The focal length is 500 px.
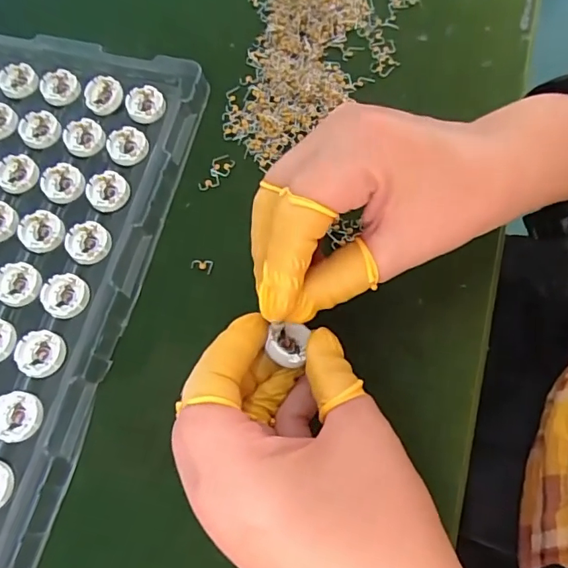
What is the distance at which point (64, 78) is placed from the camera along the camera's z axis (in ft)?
1.03

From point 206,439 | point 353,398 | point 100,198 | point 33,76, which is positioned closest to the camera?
point 206,439

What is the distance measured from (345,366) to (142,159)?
17.5 cm

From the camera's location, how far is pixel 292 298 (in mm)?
194

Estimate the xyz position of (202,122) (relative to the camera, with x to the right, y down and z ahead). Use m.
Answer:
(-0.050, -0.100, 0.311)

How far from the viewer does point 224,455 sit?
164mm

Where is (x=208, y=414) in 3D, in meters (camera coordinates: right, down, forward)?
(-0.026, 0.045, 0.173)

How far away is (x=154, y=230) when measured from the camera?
0.28 metres

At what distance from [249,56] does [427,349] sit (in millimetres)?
216

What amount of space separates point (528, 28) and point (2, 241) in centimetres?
34.7

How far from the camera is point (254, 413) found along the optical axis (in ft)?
0.71

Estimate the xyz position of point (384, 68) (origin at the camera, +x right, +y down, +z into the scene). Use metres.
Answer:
(0.064, -0.137, 0.320)

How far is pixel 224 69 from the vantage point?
0.33 m

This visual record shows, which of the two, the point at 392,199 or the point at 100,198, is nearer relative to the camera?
the point at 392,199

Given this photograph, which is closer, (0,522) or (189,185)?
(0,522)

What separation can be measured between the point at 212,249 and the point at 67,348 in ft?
0.29

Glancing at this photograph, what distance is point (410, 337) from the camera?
0.843ft

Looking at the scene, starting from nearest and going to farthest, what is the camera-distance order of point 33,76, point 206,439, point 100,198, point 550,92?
point 206,439, point 550,92, point 100,198, point 33,76

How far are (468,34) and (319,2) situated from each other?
100mm

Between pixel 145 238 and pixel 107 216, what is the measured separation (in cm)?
2.8

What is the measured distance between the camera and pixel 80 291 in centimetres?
26.3

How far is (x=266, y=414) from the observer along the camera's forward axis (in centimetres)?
21.7

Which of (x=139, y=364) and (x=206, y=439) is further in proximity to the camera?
(x=139, y=364)
